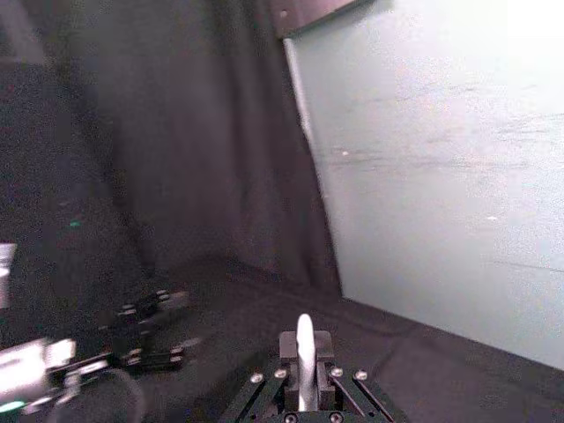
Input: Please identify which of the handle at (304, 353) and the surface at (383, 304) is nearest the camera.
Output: the handle at (304, 353)
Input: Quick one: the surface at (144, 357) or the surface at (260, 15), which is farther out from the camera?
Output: the surface at (260, 15)
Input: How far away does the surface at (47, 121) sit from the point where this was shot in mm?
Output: roughly 670 mm
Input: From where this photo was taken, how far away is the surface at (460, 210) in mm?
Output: roughly 685 mm
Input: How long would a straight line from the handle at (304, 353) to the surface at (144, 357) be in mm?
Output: roughly 282 mm
